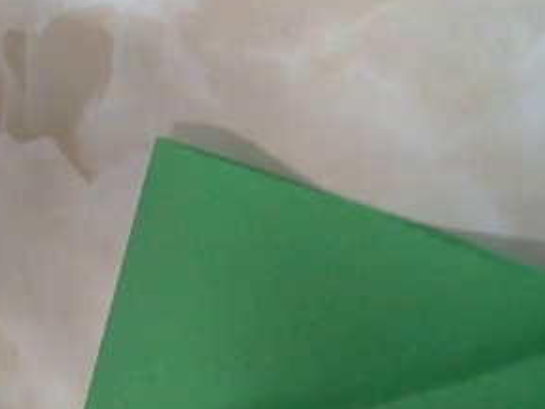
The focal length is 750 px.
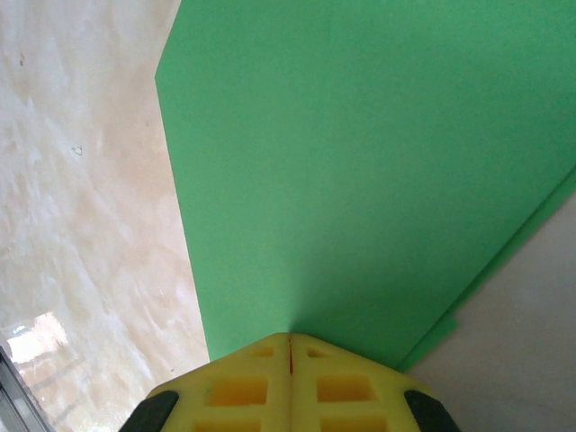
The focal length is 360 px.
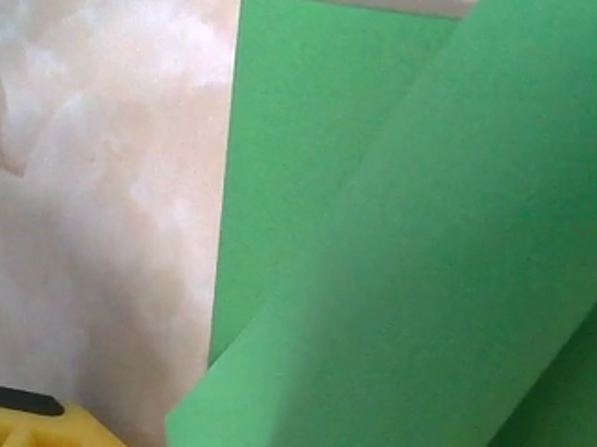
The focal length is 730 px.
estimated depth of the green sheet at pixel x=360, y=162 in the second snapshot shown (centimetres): 7.3
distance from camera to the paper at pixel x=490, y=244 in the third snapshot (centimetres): 6.8
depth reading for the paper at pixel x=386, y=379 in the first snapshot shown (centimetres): 8.2
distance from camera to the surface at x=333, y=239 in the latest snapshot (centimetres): 8.2
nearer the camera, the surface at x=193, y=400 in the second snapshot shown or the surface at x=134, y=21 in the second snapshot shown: surface at x=193, y=400 in the second snapshot shown
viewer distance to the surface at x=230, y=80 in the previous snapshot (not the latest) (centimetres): 9.0
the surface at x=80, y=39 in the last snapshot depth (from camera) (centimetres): 14.0
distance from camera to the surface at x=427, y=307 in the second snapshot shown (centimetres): 7.1
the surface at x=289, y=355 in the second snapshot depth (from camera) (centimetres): 7.8
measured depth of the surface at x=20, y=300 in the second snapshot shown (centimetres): 20.7
